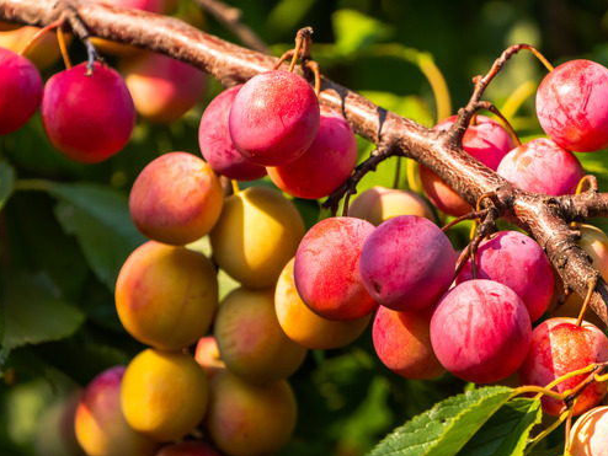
- closer: the surface at x=169, y=325 or the surface at x=476, y=440: The surface at x=476, y=440
- the yellow-orange plum at x=166, y=295 camera range: 0.432m
- the surface at x=163, y=406 depth: 0.450m
- viewer distance to the surface at x=21, y=305: 0.493m
